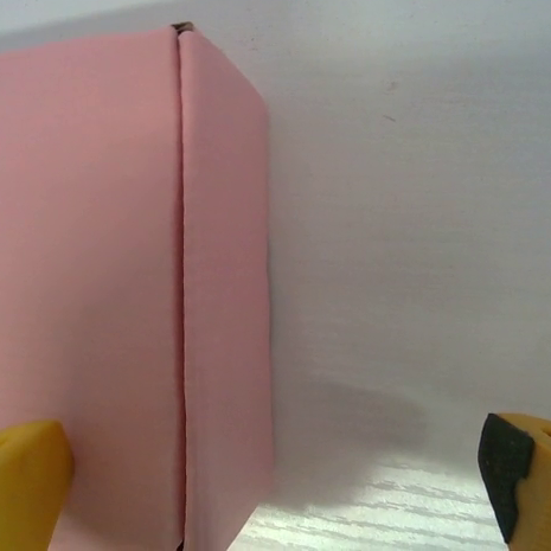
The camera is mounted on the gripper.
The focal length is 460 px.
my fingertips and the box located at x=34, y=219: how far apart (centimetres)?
6.8
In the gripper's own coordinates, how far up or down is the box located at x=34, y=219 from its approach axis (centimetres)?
up: 3.9
